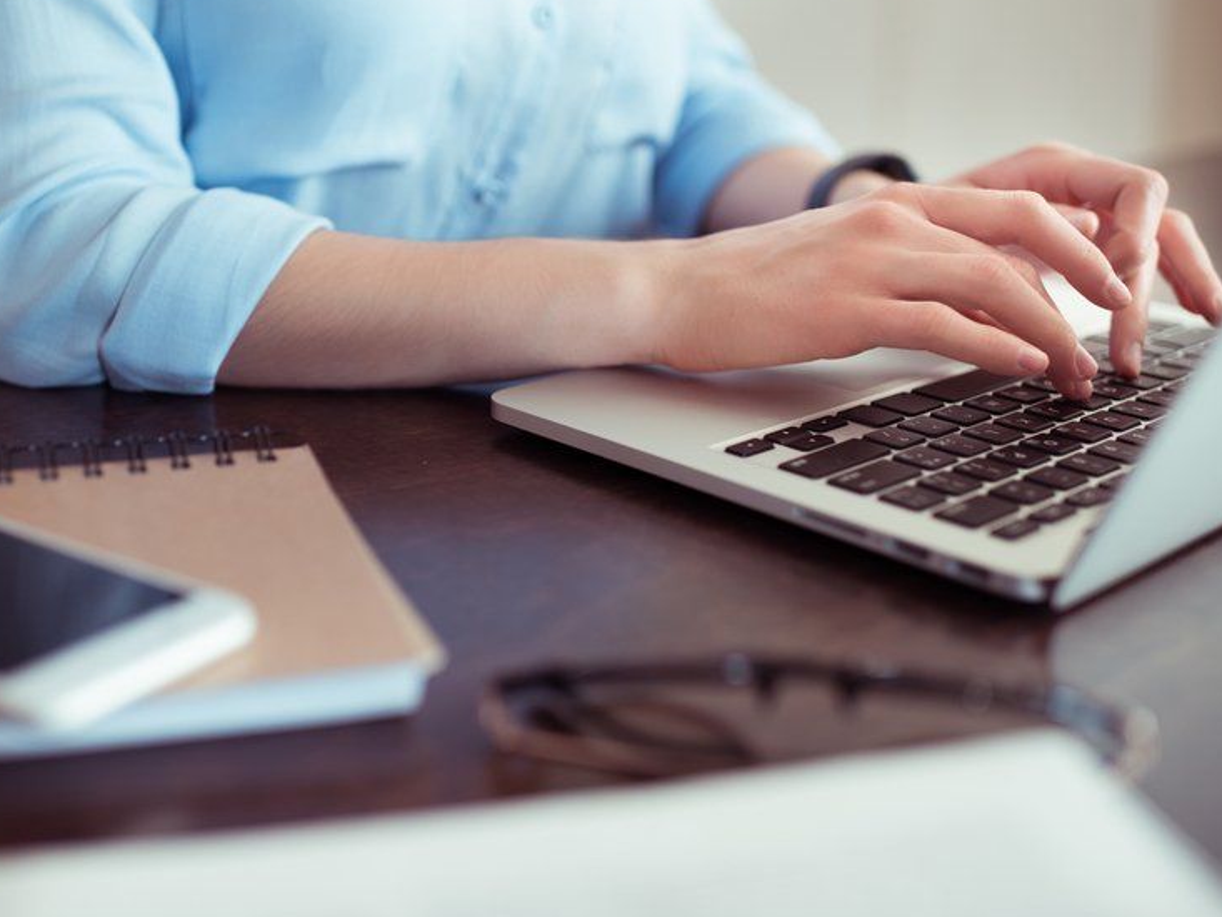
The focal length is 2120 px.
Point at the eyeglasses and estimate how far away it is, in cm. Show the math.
Position in the image: (779, 712)
Edges: (479, 712), (1154, 722)
Apparent span = √((1154 − 479)² + (722 − 712)²) = 675 px
True span ≈ 14.6 cm
Distance from the camera = focal length × true span ÷ apparent span = 2120 × 14.6 ÷ 675 = 45.9 cm
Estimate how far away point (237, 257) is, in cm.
67.8
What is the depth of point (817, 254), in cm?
64.2
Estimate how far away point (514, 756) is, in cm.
45.5
